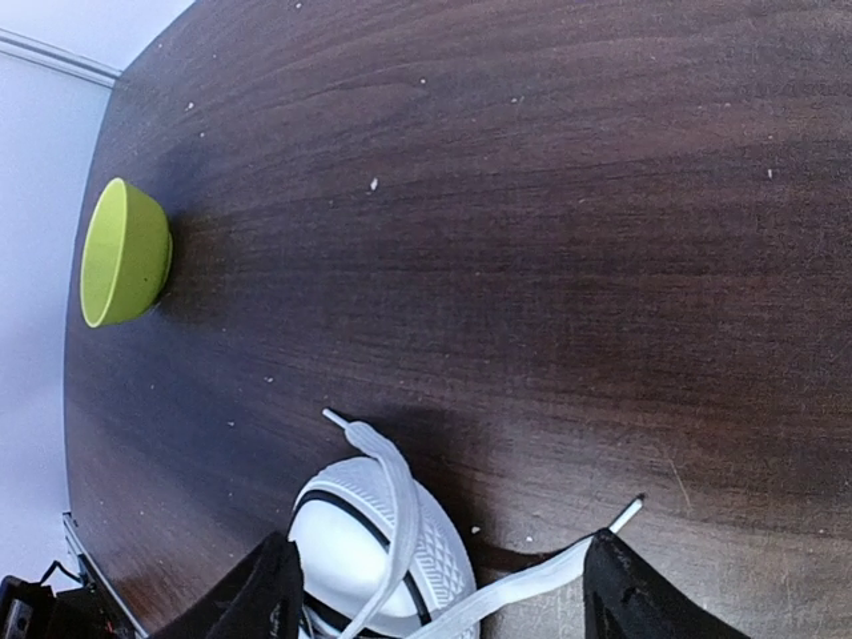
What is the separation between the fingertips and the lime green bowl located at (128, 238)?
Close to 0.276 metres.
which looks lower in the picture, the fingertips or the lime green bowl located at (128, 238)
In the picture, the fingertips appear lower than the lime green bowl located at (128, 238).
